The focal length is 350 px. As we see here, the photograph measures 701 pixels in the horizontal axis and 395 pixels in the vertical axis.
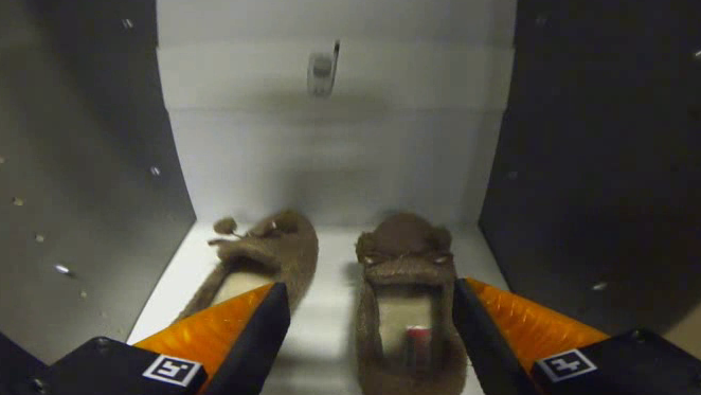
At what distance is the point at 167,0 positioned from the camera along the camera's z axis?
0.239 m

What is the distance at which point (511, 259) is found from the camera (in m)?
0.282

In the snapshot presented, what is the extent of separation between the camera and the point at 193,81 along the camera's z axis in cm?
28.8

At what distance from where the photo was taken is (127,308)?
0.252 meters

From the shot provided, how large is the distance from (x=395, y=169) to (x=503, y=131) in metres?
0.113

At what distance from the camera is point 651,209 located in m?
0.119

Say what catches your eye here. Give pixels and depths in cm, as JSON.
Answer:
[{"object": "metal fitting", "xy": [322, 68], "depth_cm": 28.0}]

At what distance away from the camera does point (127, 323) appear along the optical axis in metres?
0.247

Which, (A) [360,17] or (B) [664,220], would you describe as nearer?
(B) [664,220]

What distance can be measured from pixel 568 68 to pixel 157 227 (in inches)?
15.20

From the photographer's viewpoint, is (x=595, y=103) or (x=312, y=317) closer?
(x=595, y=103)

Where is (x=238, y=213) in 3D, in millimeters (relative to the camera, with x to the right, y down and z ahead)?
(-129, 24, 390)

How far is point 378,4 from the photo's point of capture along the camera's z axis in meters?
0.242

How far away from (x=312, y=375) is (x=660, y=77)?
29.5cm

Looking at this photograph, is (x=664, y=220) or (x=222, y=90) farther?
(x=222, y=90)

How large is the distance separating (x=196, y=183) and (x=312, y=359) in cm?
25.0

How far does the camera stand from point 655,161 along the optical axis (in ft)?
0.375

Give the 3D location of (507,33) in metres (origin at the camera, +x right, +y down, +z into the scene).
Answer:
(0.135, -0.158, 0.244)
